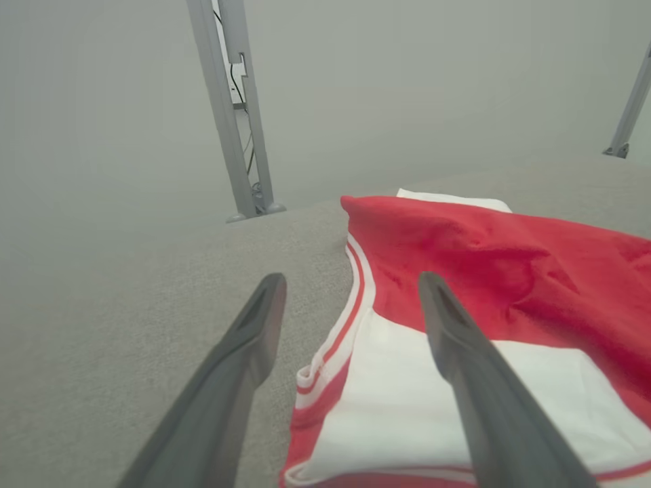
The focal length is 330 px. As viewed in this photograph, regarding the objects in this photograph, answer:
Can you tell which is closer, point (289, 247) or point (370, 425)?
point (370, 425)

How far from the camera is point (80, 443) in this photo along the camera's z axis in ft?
0.53

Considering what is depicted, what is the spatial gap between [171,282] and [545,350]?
0.26 metres

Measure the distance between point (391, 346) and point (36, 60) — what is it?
58.2 cm

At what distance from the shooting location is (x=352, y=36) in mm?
564

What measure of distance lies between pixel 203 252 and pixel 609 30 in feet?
3.19

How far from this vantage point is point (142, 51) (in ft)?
1.60

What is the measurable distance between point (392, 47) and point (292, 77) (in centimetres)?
18.6

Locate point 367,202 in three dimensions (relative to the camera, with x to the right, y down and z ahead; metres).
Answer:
(0.032, -0.031, 0.249)

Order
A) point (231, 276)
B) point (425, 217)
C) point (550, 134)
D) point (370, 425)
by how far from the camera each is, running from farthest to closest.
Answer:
point (550, 134), point (231, 276), point (425, 217), point (370, 425)

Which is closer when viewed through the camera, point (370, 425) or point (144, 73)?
point (370, 425)

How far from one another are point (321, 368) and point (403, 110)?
61.6cm

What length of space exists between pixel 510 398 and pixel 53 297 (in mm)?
332

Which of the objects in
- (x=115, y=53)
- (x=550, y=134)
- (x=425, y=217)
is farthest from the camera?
(x=550, y=134)

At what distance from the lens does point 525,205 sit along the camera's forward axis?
0.34 meters

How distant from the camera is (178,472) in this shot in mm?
52

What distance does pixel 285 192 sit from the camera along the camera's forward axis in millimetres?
680

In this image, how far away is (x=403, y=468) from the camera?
107mm

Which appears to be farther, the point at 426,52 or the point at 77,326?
the point at 426,52

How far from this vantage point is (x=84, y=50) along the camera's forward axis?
0.47 m

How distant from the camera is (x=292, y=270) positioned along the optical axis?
269 millimetres

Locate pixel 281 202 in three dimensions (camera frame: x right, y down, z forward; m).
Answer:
(-0.087, -0.082, 0.689)

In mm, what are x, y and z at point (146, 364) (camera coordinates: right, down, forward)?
(-105, 71, 200)
